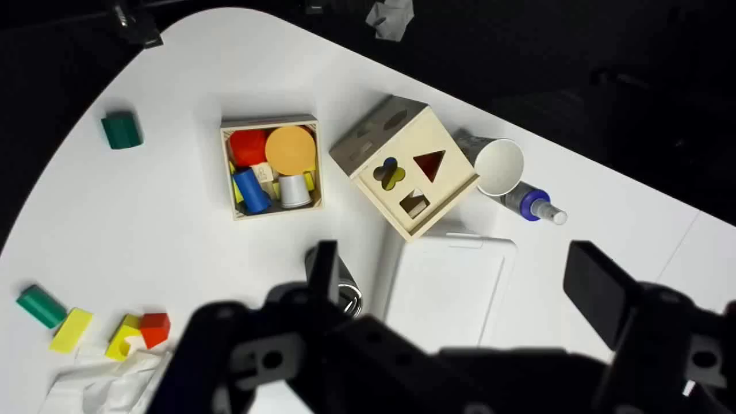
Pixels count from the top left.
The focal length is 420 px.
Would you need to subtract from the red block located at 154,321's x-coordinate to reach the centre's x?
no

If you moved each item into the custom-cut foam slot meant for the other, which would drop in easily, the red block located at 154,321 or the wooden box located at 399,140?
the red block

